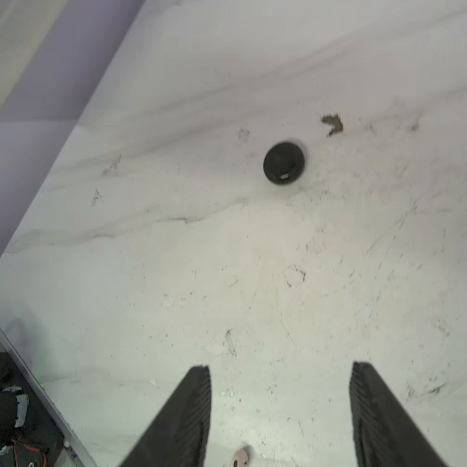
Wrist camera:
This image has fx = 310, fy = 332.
I can touch the pale earbud at <239, 462> with my fingertips by moving 3.4 cm left, 22.9 cm down and 9.0 cm forward.
